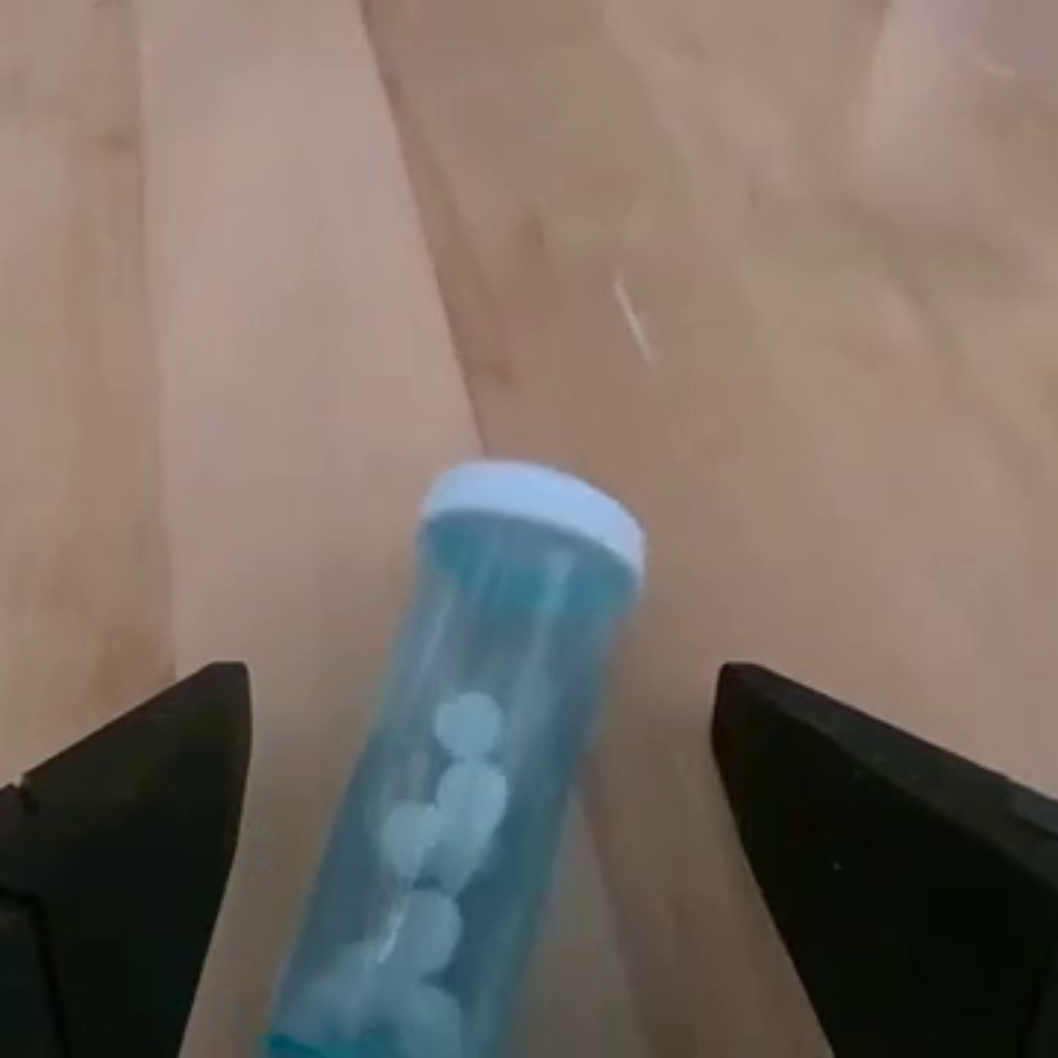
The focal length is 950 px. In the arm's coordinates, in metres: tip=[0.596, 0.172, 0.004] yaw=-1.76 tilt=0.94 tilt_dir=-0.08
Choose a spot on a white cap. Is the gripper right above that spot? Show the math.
White cap: at (539, 509)
Where the gripper would land: (496, 691)
Error right in the image ~ 0.006 m
Error up in the image ~ 0.015 m
Image right, in the arm's axes = (cos(yaw), sin(yaw)) = (cos(-1.76), sin(-1.76)) = (-0.188, -0.982)
Image up, in the arm's axes = (-sin(yaw), cos(yaw)) = (0.982, -0.188)
Move = error right * image right + error up * image up = 0.006 * (-0.188, -0.982) + 0.015 * (0.982, -0.188) = (0.014, -0.009) m
Goal = tip + move = (0.596, 0.172) + (0.014, -0.009) = (0.610, 0.163) m
Distance to move = sqrt(0.014**2 + (-0.009)**2) = 0.017 m
Lined up (within 0.02 m)? 0.017 < 0.02, so yes
